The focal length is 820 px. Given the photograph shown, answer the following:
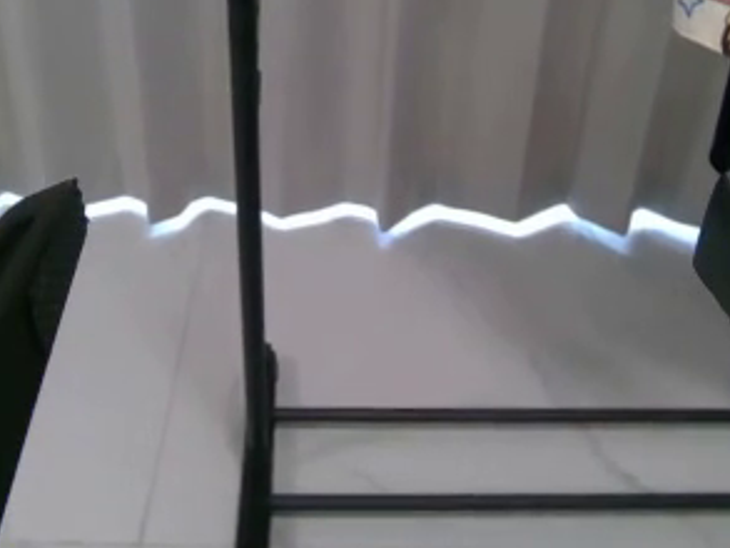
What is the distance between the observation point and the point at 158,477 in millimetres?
970

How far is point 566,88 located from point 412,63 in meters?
0.287

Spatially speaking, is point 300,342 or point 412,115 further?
point 412,115

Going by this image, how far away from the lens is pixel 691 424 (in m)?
1.129

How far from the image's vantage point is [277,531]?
92.5 cm

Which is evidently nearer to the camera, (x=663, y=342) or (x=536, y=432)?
(x=536, y=432)

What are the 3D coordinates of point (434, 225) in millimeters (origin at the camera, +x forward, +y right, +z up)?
(1498, 127, 91)

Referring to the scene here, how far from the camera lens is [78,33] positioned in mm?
1308

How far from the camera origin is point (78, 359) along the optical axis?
112.6cm

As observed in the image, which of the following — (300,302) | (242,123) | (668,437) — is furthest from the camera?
(300,302)

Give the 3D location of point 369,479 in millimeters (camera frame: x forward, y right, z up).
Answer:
(1012, 5, -252)

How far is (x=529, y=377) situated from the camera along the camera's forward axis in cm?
119.0

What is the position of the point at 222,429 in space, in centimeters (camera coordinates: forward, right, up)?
(104.7, -18.4, -20.0)

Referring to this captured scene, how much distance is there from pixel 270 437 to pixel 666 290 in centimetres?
75.6

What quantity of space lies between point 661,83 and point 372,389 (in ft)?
2.497

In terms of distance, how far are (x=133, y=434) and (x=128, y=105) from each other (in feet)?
2.020

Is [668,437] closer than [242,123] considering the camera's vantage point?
No

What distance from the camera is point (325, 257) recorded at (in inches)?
54.86

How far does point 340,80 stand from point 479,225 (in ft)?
1.225

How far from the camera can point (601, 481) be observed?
1036mm

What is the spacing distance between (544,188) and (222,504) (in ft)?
2.925

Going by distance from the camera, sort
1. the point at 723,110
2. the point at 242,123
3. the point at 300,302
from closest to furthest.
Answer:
the point at 242,123 → the point at 723,110 → the point at 300,302

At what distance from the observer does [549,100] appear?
4.724 ft
